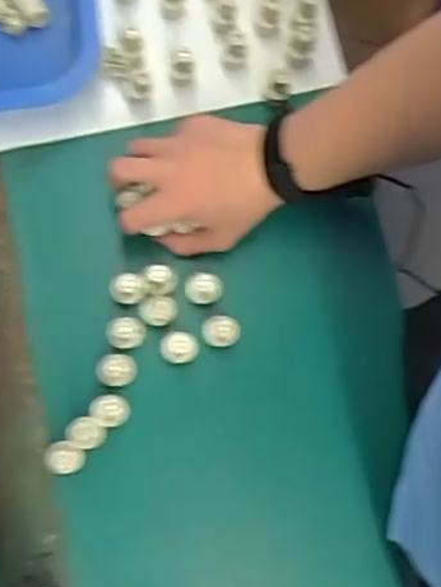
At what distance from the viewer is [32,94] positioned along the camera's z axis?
57.7 centimetres

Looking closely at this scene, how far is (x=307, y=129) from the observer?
0.504m

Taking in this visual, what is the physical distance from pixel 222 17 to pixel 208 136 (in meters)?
0.136

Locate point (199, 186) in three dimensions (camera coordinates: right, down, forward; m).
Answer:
(-0.017, -0.079, 0.543)

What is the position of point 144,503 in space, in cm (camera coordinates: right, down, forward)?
(-6.1, 16.4, 58.0)

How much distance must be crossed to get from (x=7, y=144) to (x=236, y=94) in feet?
0.655

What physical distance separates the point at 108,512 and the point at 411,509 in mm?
224

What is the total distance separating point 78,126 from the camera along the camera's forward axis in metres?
0.625

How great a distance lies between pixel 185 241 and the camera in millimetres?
592

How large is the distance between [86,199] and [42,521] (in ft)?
0.850

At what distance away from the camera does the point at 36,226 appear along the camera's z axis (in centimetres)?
60.2

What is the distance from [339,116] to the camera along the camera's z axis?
0.475 metres

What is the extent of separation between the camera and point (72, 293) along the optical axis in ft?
1.965

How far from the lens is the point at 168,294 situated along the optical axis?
582 millimetres

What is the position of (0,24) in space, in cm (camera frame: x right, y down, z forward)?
(-18.5, -22.6, 60.6)

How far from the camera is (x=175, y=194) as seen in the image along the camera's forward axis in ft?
1.787
